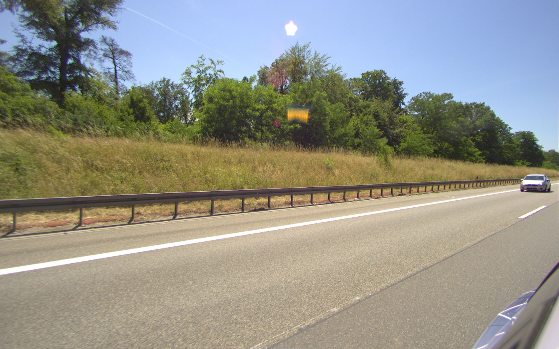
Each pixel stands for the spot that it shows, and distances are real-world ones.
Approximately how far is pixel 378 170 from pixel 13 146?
20981 millimetres

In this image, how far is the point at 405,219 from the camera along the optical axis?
29.9ft

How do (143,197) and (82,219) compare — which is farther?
(143,197)

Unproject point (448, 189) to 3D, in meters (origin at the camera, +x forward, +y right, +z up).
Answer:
(24.65, 14.74, -1.50)

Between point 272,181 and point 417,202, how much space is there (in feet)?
24.1

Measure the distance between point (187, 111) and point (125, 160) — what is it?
6227 centimetres

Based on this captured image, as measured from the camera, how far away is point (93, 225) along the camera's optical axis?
25.9 ft

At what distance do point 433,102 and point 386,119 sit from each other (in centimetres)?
1595

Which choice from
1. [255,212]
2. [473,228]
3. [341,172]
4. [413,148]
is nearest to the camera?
[473,228]

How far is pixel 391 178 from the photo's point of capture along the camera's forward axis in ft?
75.0

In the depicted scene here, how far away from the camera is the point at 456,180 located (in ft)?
86.2

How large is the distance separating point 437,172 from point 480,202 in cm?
1538

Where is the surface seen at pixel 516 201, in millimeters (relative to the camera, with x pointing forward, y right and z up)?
(14694, 12253, -1496)

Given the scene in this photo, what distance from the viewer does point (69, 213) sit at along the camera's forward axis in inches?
330

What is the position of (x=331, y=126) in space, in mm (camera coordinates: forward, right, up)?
(33639, 6473, 4994)

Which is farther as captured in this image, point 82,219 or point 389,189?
point 389,189

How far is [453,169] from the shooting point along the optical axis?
110 ft

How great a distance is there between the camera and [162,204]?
10667 mm

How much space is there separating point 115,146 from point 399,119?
5568 centimetres

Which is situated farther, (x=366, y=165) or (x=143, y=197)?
(x=366, y=165)

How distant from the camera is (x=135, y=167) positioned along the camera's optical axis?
1196cm

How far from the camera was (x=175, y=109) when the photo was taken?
69261 mm

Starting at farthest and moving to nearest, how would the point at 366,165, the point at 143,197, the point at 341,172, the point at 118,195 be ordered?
the point at 366,165 > the point at 341,172 > the point at 143,197 > the point at 118,195
